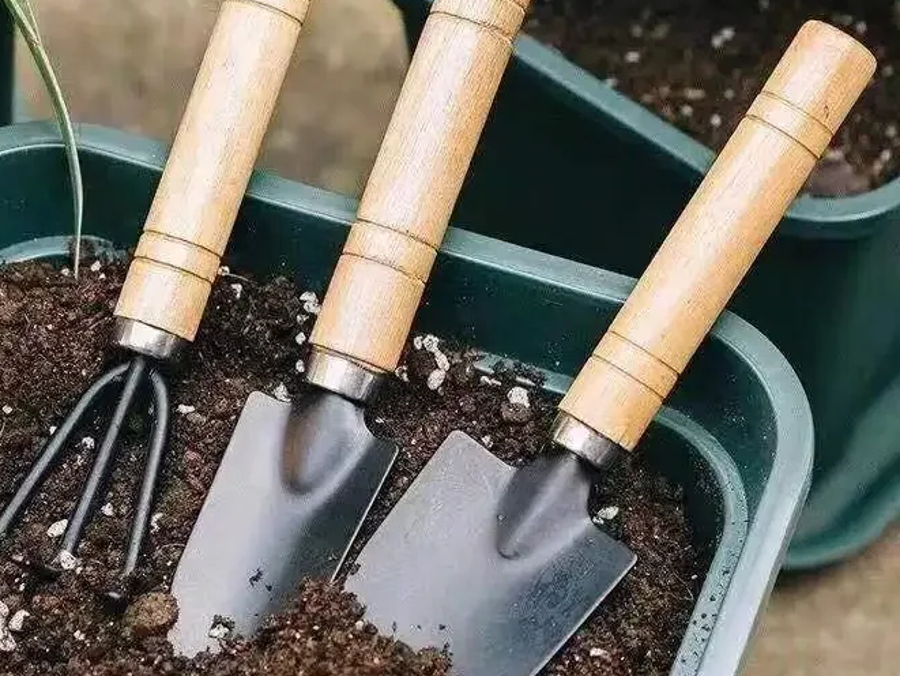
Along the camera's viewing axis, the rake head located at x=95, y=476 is 45.7 cm out.
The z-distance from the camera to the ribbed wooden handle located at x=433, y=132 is 46.2 cm.
